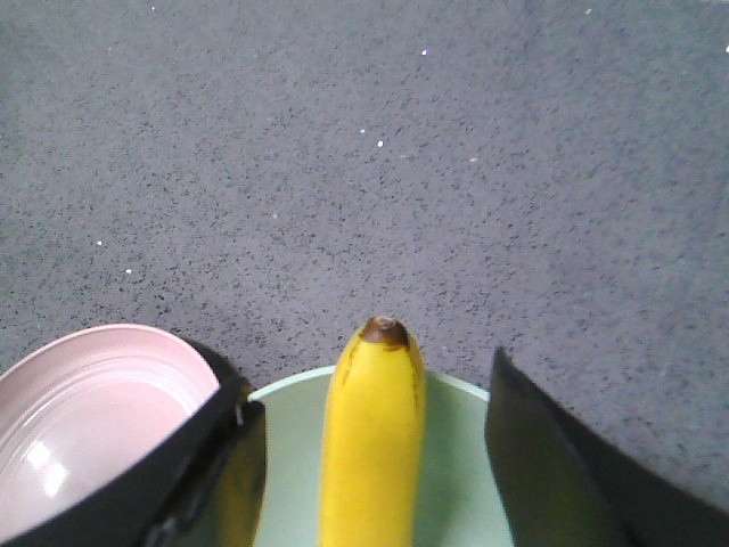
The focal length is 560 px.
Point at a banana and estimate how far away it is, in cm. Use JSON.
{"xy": [376, 398], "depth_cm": 19.1}
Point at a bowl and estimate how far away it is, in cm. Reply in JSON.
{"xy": [459, 509], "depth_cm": 26.1}
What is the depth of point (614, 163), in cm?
37.9
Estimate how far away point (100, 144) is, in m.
0.520
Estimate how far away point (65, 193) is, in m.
0.493
